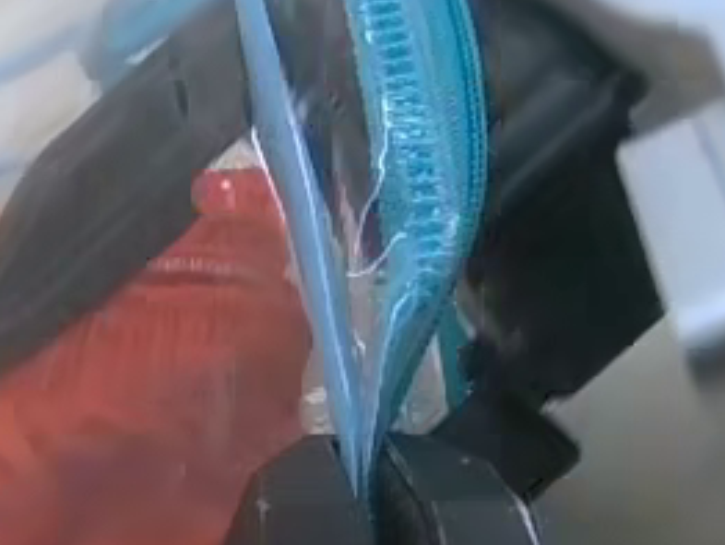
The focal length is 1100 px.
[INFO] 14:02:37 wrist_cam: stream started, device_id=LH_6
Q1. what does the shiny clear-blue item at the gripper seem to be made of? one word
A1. Plastic

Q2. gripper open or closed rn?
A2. Closed, or nearly so

Q3. Which is closer to the camera if you compare the spot at (676, 183) and the spot at (316, 449)?
A3. The spot at (316, 449)

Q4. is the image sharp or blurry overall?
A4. It's fairly blurry overall, with soft, smeared detail.

Q5. If I'm looking through this camera, how far away is the spot located at (413, 142) in meters?
A5. 0.106 m

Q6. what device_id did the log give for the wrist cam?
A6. The log gives the device_id as LH_6.

